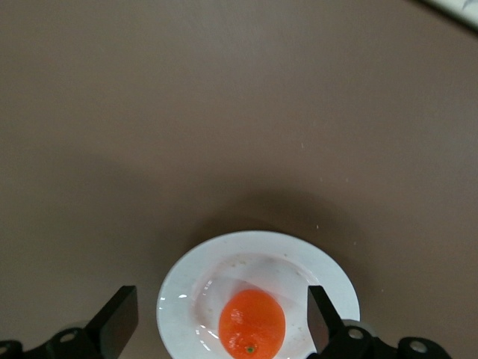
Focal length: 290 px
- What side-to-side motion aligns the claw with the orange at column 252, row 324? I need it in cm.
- 2.1 centimeters right
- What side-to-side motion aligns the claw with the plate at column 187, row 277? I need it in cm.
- 5.0 centimeters left
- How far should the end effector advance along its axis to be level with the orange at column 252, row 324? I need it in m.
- around 0.129 meters
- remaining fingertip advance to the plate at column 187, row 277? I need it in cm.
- around 15.3 centimeters
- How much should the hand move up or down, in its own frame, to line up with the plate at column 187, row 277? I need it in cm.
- 5.7 centimeters down
